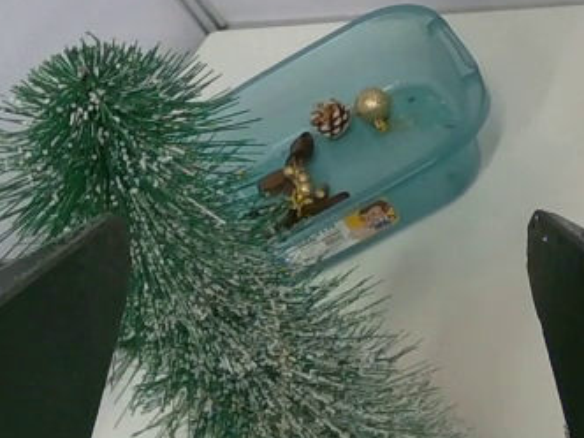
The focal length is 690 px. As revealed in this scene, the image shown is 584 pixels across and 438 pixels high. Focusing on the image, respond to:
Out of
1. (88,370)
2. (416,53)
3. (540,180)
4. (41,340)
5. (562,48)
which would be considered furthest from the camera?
(416,53)

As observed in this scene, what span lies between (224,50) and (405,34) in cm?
38.4

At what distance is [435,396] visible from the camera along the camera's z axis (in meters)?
0.520

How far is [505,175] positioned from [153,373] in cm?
43.0

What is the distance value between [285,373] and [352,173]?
462 millimetres

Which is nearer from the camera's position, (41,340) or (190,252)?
(41,340)

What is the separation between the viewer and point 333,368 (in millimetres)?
272

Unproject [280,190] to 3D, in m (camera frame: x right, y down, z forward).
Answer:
(-0.011, -0.031, 0.732)

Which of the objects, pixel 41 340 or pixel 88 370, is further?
pixel 88 370

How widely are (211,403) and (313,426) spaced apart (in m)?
0.042

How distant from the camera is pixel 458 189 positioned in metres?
0.611

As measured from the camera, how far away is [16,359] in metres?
0.102

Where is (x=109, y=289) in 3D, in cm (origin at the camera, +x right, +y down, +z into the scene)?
(-3.6, 1.4, 14.1)

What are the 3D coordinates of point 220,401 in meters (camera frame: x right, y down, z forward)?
(-0.026, 0.066, 0.261)

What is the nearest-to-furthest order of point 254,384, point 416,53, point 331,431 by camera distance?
point 254,384, point 331,431, point 416,53

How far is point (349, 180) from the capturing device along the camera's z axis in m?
0.701

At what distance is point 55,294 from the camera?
0.114 metres

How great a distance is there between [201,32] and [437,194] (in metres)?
0.614

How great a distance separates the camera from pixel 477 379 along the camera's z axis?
509mm

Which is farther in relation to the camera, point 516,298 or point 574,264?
point 516,298

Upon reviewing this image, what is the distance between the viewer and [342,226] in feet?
1.947

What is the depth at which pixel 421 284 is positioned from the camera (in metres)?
0.584

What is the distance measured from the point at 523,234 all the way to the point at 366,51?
282 millimetres
